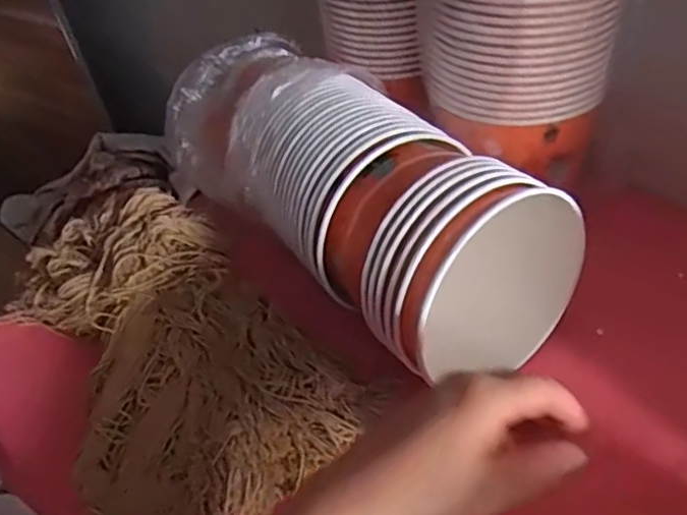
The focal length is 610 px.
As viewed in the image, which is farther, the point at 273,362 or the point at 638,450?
the point at 273,362

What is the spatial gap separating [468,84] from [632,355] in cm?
25.9

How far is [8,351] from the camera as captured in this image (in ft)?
1.953

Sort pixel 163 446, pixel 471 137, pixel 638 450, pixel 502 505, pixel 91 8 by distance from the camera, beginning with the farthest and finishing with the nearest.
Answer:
pixel 91 8, pixel 471 137, pixel 163 446, pixel 638 450, pixel 502 505

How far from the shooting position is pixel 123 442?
47.2cm

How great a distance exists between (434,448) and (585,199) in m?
0.375

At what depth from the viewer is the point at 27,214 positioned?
122.0cm

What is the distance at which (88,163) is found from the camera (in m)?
1.169

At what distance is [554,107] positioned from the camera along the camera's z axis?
0.511m

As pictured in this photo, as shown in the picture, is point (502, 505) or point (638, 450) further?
point (638, 450)

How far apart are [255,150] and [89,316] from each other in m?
0.209

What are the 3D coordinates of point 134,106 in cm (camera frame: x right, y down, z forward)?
(-48.1, -35.0, 146.2)

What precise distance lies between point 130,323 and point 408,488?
1.095ft

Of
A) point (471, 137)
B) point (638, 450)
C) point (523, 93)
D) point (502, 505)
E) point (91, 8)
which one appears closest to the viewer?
point (502, 505)

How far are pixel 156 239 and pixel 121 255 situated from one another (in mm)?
33

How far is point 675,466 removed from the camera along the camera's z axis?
1.272 ft

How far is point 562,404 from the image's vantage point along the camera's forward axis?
0.303 m

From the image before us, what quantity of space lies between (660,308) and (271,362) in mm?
333

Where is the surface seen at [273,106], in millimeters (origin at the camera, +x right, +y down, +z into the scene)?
(-62, -135, 555)

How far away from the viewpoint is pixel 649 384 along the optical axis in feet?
1.469

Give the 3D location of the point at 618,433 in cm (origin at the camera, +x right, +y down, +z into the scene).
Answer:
(19.2, 12.3, 41.8)

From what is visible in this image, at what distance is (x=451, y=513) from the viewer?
0.920 feet
